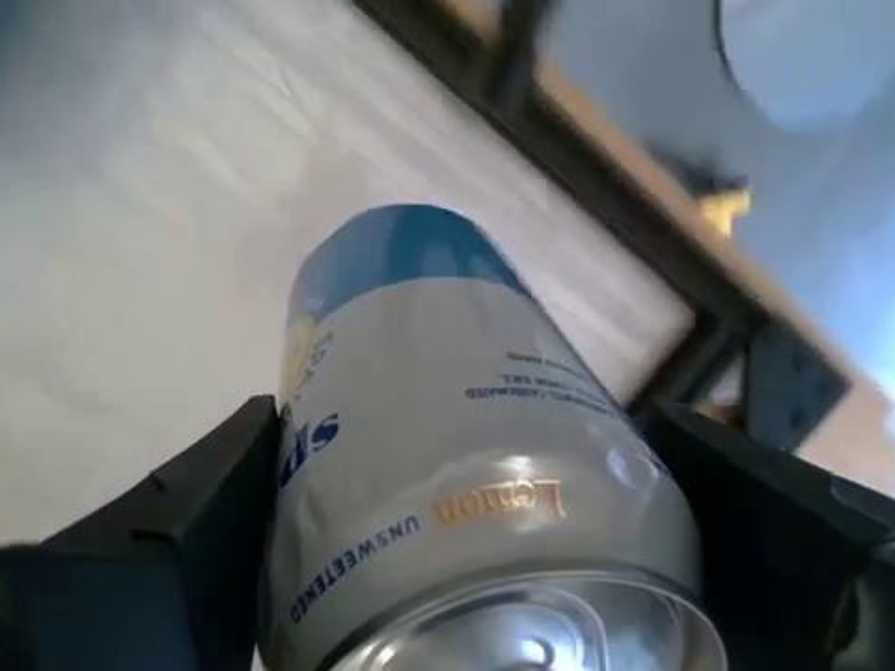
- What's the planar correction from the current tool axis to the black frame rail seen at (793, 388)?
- 16.7 centimetres to the right, 6.9 centimetres down
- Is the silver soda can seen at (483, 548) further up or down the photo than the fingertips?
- down
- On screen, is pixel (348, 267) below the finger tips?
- no
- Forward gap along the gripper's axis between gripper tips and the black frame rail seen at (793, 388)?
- 16.9 centimetres
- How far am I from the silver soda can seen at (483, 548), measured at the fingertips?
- 4.3 centimetres
